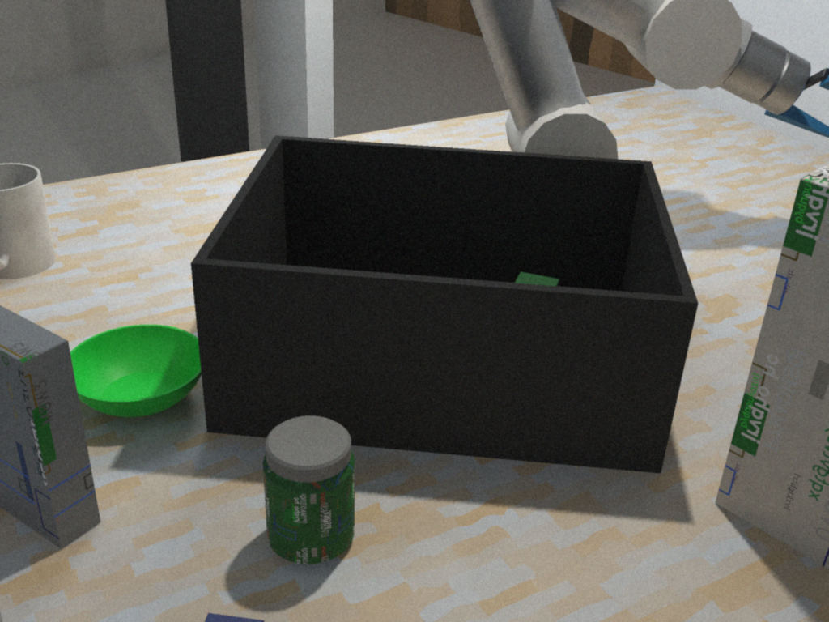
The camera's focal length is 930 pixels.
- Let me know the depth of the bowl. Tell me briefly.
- Approximately 901 millimeters.
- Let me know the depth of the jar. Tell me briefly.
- Approximately 658 millimeters.
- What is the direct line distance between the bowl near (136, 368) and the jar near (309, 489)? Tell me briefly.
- Just about 320 millimeters.
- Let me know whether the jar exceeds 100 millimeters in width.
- Nope
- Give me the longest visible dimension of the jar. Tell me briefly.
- About 108 millimeters, I think.
